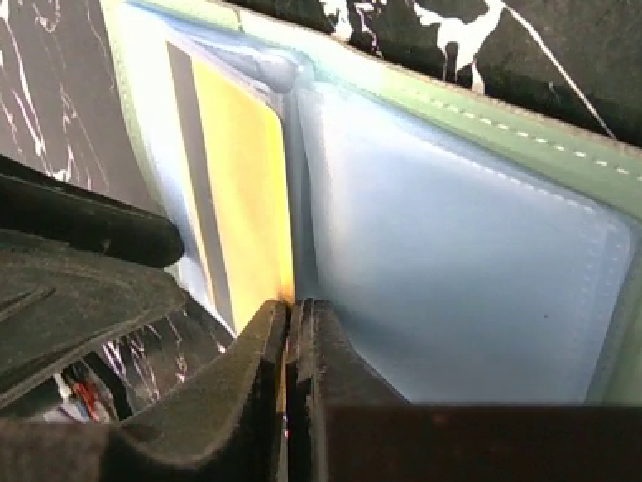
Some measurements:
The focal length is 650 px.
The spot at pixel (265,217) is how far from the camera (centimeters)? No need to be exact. 15 cm
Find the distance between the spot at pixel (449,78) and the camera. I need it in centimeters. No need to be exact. 11 cm
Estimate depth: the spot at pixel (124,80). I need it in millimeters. 185 mm
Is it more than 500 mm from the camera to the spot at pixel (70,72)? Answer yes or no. no
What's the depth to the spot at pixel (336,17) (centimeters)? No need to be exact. 12 cm
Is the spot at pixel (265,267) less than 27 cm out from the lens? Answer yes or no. yes
